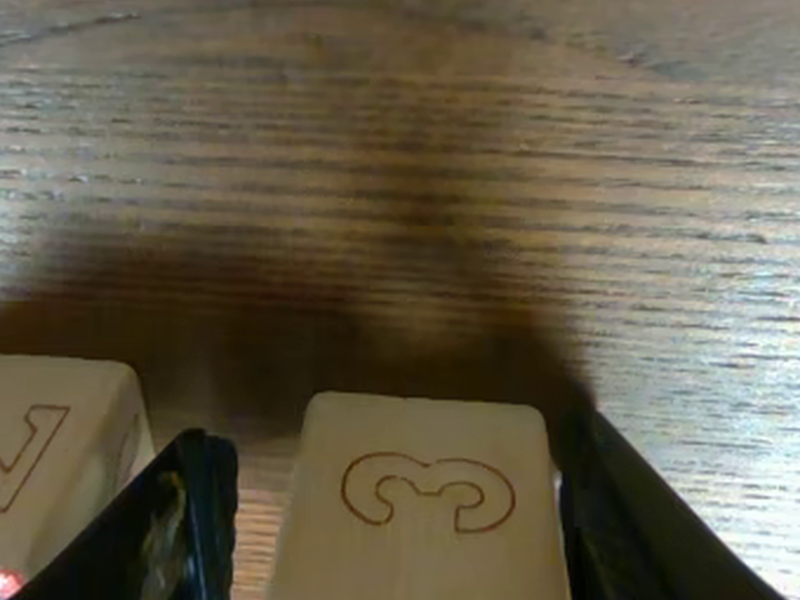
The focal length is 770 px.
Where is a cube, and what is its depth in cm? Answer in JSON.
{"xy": [424, 528], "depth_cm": 7.8}
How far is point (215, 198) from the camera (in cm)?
8.7
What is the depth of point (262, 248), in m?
0.089
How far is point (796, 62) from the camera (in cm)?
7.3
